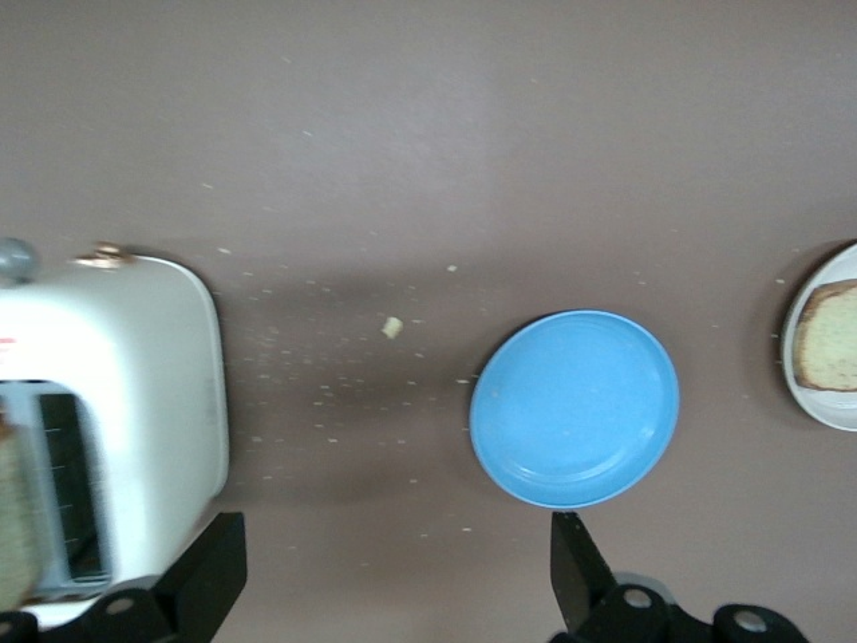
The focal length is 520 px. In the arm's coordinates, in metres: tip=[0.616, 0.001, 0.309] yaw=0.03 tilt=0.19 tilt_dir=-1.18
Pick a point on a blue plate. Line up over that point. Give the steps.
Blue plate: at (576, 402)
Spot straight below the gripper: (397, 306)
Error right in the picture ≈ 0.167 m
Error up in the picture ≈ -0.100 m
Picture right, in the arm's axes = (cos(yaw), sin(yaw)) = (cos(0.03), sin(0.03)) = (1.000, 0.030)
Picture up, in the arm's axes = (-sin(yaw), cos(yaw)) = (-0.030, 1.000)
Move = error right · picture right + error up · picture up = 0.167 · (1.000, 0.030) + (-0.100) · (-0.030, 1.000) = (0.170, -0.095) m
Goal = tip + move = (0.616, 0.001) + (0.170, -0.095) = (0.786, -0.094) m
Length of the move = √(0.170² + (-0.095)²) = 0.195 m
Lined up before the move (within 0.02 m)? 0.195 ≥ 0.02, so no
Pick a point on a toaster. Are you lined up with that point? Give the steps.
Toaster: at (114, 395)
Spot straight below the gripper: (397, 306)
Error right in the picture ≈ -0.168 m
Error up in the picture ≈ -0.011 m
Picture right, in the arm's axes = (cos(yaw), sin(yaw)) = (cos(0.03), sin(0.03)) = (1.000, 0.030)
Picture up, in the arm's axes = (-sin(yaw), cos(yaw)) = (-0.030, 1.000)
Move = error right · picture right + error up · picture up = -0.168 · (1.000, 0.030) + (-0.011) · (-0.030, 1.000) = (-0.168, -0.016) m
Goal = tip + move = (0.616, 0.001) + (-0.168, -0.016) = (0.448, -0.015) m
Length of the move = √((-0.168)² + (-0.016)²) = 0.169 m
Lined up (within 0.02 m)? 0.169 ≥ 0.02, so no
